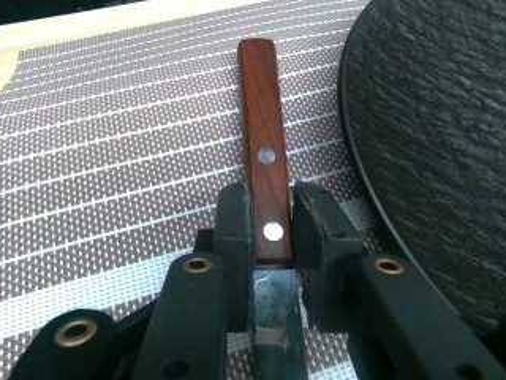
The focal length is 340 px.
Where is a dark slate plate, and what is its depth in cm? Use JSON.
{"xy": [459, 67], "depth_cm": 13.3}
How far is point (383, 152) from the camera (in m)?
0.105
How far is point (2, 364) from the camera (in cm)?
9.5
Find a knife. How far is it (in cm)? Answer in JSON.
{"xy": [277, 347], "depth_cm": 8.1}
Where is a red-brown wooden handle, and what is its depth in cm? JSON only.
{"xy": [256, 51], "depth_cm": 12.3}
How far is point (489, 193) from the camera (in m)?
0.108
